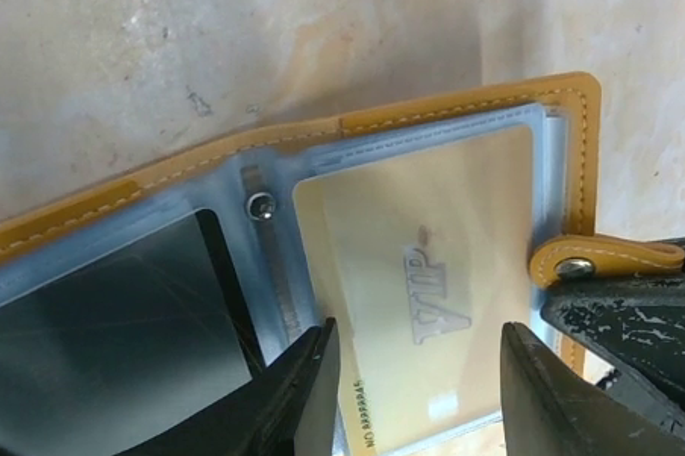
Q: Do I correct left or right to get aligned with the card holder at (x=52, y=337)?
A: Easy: left.
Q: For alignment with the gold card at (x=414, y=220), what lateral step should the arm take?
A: Looks like 0.1 cm left.
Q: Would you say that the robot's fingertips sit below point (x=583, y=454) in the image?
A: No.
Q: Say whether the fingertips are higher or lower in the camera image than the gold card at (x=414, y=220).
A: In the camera image, the fingertips appear lower than the gold card at (x=414, y=220).
